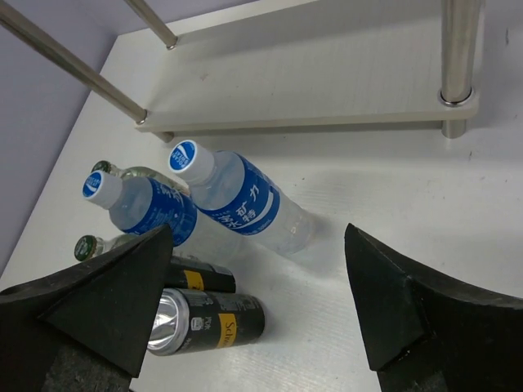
the blue-labelled bottles L-R distance from jaws: left by 2.1 centimetres
the dark cans from gripper fingertips: 16.9 centimetres
remaining stroke from fingertips to the blue-labelled bottles: 8.6 centimetres
